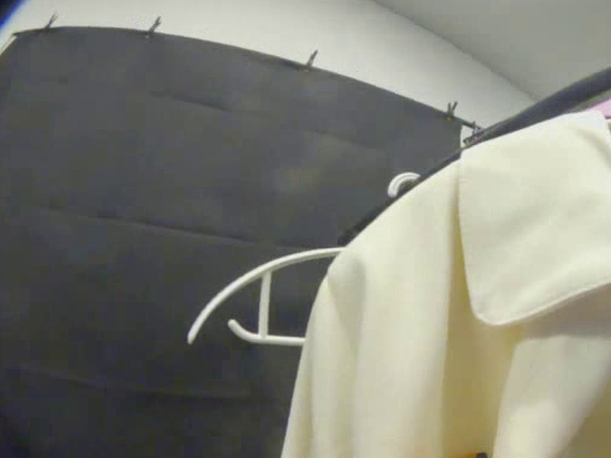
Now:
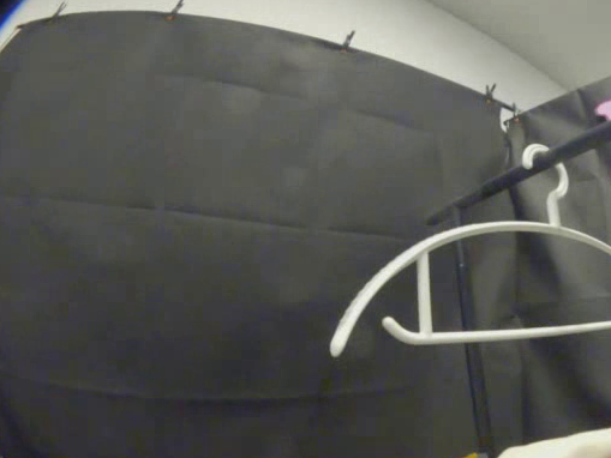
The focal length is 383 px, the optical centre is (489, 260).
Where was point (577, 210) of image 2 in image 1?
hidden
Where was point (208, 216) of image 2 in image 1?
[172, 229]
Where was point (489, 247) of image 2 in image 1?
hidden
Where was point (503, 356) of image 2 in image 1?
hidden
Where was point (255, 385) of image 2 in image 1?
[206, 382]
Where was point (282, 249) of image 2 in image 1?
[235, 261]
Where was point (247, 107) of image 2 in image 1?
[213, 127]
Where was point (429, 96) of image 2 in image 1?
[389, 114]
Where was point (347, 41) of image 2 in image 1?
[310, 61]
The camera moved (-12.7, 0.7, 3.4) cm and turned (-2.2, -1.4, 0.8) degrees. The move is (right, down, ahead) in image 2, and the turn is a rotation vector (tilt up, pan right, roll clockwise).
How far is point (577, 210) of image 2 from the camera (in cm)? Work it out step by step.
Match in image 1: hidden, so can't triangulate
Depth by eye ~ 104.4 cm
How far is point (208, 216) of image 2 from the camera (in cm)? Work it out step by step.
Match in image 1: (172, 229)
Lens distortion: too large to triangulate
Depth by eye ~ 60.8 cm
